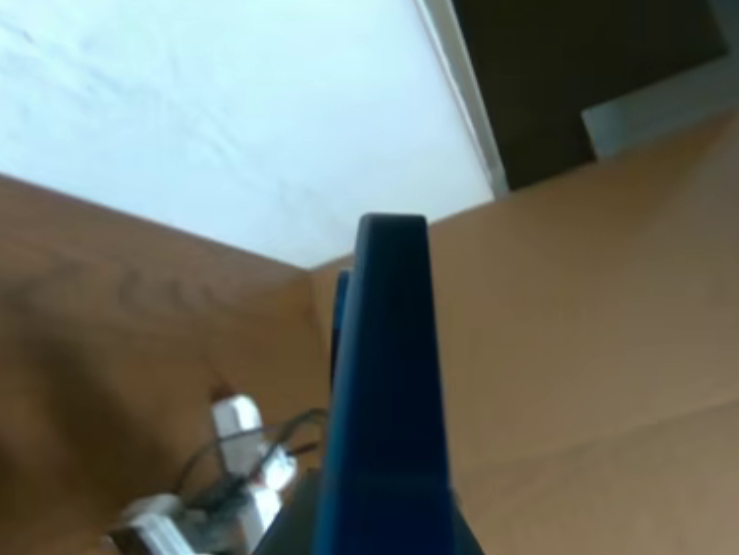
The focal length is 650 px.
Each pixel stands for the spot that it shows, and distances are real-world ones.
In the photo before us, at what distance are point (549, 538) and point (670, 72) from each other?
0.748m

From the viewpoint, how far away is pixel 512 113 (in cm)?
101.7

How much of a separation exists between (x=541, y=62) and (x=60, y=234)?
2.440ft

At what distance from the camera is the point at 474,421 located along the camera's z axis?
1.034m

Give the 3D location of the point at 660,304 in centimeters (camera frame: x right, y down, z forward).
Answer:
(43.6, 4.0, 95.7)

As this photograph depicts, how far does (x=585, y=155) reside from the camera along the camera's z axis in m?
1.028

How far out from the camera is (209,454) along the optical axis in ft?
2.218

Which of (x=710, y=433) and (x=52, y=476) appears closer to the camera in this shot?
(x=52, y=476)

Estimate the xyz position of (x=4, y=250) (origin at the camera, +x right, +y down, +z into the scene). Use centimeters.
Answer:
(-28.6, -2.1, 50.6)

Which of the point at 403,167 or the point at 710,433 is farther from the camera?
the point at 710,433

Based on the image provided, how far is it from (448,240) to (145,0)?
753 mm

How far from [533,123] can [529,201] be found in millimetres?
123

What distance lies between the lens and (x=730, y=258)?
0.929m

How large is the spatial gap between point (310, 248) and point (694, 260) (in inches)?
22.97

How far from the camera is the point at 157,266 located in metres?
0.710

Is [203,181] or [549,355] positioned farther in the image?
[549,355]

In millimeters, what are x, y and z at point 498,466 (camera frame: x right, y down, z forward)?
(203, 299, 1015)

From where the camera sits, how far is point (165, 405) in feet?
2.083

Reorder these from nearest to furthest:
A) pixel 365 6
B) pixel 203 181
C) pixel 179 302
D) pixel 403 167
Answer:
pixel 365 6 < pixel 203 181 < pixel 179 302 < pixel 403 167

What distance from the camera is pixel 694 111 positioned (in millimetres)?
1026

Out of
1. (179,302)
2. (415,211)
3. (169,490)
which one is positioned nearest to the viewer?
(169,490)

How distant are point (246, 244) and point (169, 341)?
0.897 feet

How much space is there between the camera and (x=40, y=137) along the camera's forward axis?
0.493 metres
